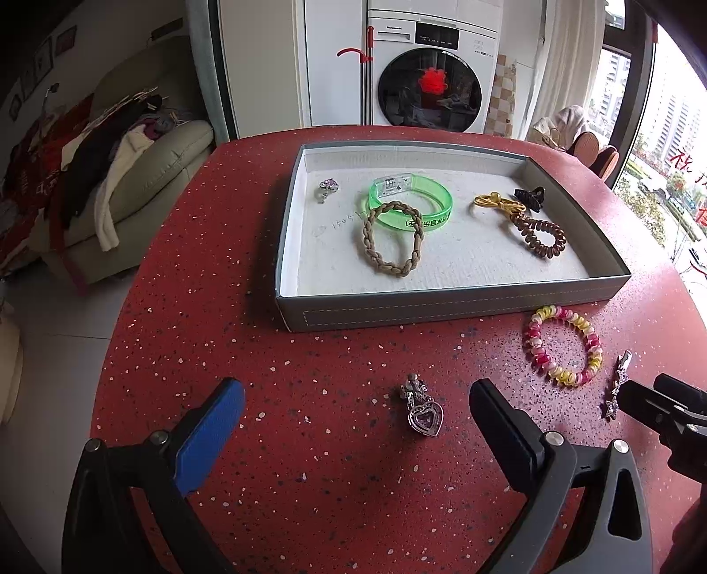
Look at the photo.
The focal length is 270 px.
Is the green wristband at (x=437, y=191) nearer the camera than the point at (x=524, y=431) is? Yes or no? No
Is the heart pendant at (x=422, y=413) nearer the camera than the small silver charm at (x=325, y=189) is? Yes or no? Yes
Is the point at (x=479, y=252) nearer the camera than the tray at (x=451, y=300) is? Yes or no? No
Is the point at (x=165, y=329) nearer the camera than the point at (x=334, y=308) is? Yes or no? No
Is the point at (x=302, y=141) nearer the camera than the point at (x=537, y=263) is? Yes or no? No
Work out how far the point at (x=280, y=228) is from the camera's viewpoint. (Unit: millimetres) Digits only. 224
